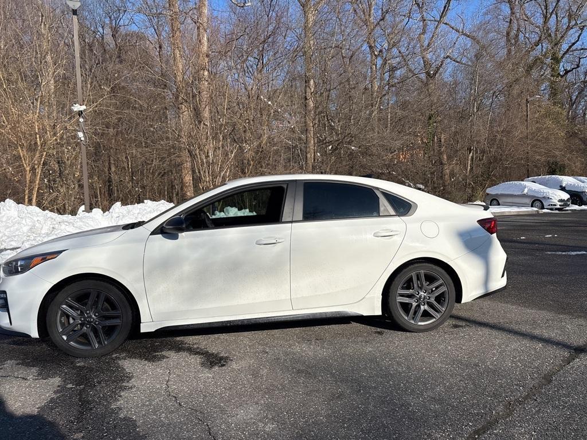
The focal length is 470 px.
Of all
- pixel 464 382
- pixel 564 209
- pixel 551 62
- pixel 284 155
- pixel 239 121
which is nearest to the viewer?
pixel 464 382

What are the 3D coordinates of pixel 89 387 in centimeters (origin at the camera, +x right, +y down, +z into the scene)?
(-160, 131, 369)

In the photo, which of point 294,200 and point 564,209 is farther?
point 564,209

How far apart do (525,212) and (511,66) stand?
42.0 feet

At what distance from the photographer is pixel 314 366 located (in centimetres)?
401

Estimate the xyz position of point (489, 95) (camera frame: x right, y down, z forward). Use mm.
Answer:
(11948, -7587, 28641)

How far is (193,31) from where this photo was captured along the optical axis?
1644 centimetres

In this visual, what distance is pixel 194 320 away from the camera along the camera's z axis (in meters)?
4.39

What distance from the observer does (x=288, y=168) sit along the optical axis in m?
19.0

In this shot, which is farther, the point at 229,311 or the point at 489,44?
the point at 489,44

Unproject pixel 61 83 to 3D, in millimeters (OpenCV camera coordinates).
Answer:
(-8265, -4861, 16734)

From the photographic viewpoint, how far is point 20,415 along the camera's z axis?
326cm

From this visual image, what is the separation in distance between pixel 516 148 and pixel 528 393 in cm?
2865

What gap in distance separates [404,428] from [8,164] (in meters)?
16.1

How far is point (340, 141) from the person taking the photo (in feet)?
70.2

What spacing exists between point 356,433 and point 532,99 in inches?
1312

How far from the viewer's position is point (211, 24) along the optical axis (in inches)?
646

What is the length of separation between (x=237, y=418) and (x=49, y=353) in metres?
2.33

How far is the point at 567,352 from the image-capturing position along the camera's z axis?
4.18 metres

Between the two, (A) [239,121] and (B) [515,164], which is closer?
(A) [239,121]

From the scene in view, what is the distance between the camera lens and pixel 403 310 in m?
4.75

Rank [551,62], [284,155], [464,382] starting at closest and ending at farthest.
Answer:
[464,382] < [284,155] < [551,62]

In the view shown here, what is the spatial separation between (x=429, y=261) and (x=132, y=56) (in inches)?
656
